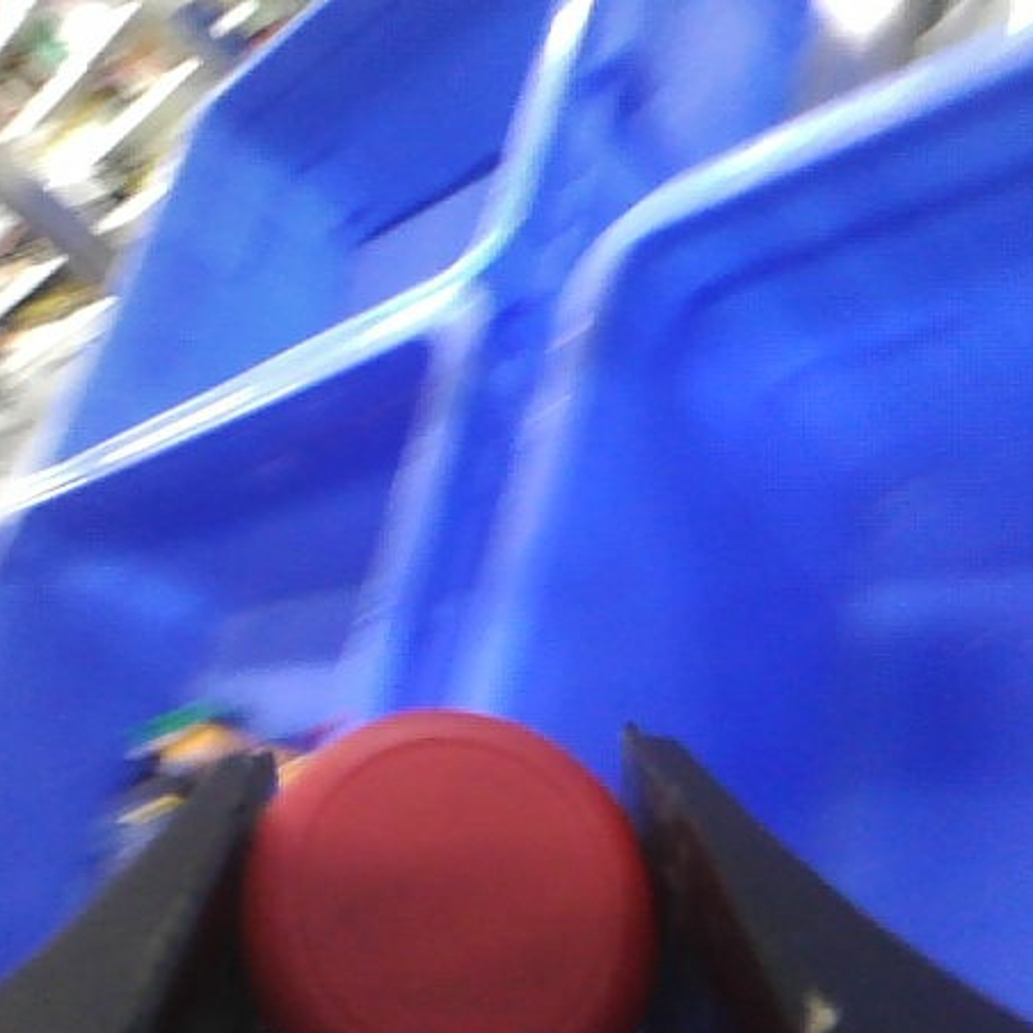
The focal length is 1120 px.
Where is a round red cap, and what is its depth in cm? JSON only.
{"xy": [446, 903], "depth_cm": 9.9}
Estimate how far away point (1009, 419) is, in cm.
37.1
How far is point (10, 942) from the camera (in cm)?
64.1
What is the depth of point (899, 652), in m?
0.39
